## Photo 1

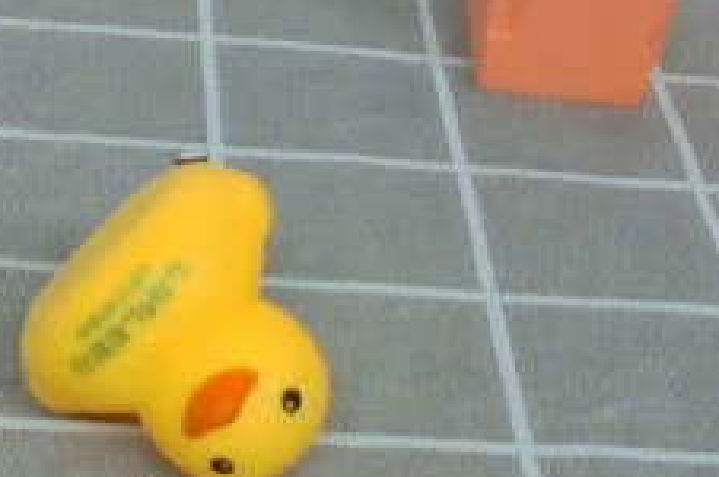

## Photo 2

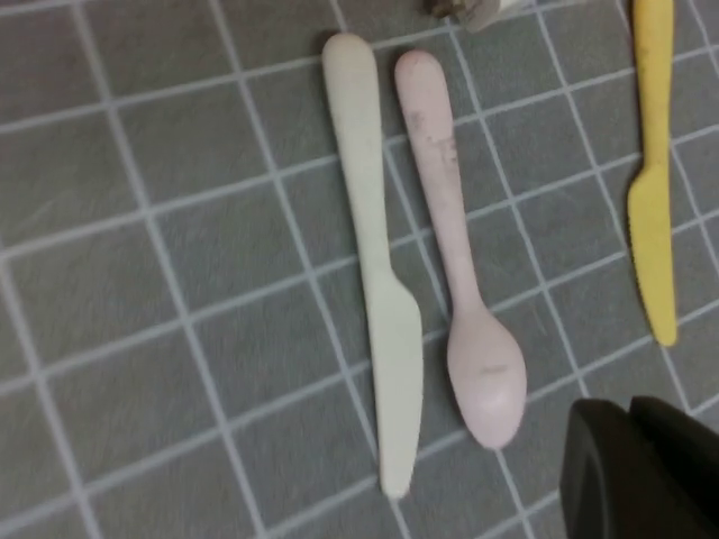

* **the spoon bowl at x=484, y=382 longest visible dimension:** 53 mm
